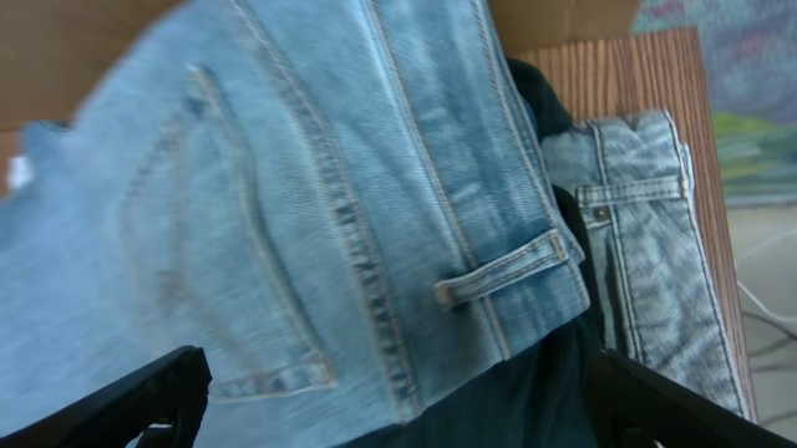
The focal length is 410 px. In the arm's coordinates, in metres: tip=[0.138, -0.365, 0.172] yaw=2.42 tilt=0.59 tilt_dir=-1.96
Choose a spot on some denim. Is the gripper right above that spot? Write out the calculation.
Denim: at (325, 132)
Where the gripper would land: (434, 328)
Error right in the image ~ -0.045 m
Error up in the image ~ 0.083 m
Image right, in the arm's axes = (cos(yaw), sin(yaw)) = (cos(2.42), sin(2.42)) = (-0.751, 0.661)
Image up, in the arm's axes = (-sin(yaw), cos(yaw)) = (-0.661, -0.751)
Move = error right * image right + error up * image up = -0.045 * (-0.751, 0.661) + 0.083 * (-0.661, -0.751) = (-0.021, -0.092) m
New position = tip + move = (0.138, -0.365) + (-0.021, -0.092) = (0.117, -0.457) m
Length of the move = sqrt((-0.021)**2 + (-0.092)**2) = 0.094 m
Lined up (within 0.02 m)? 0.094 >= 0.02, so no
